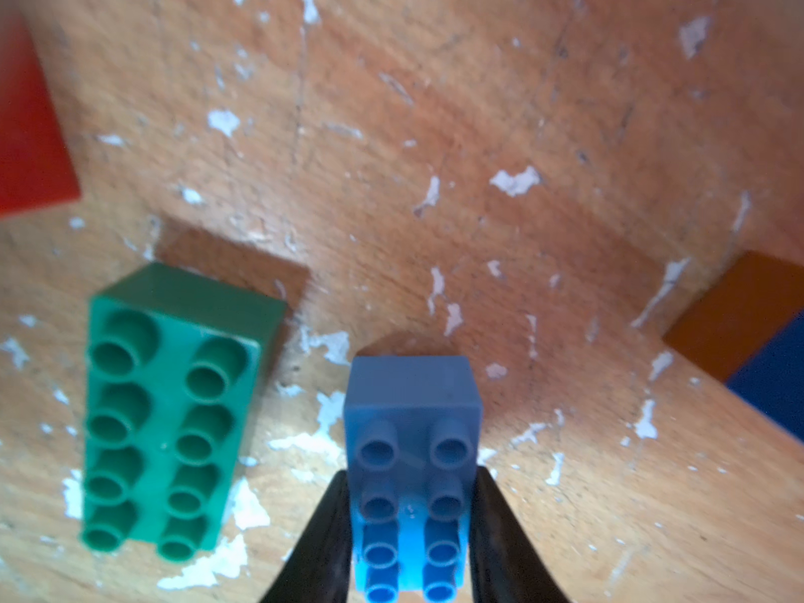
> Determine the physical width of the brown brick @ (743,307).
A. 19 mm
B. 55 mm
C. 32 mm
A.
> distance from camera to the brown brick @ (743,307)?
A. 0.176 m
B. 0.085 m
B.
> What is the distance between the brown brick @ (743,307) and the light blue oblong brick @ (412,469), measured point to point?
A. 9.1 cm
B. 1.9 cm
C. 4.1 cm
A.
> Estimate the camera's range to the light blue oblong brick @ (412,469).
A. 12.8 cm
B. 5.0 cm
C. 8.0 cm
C.
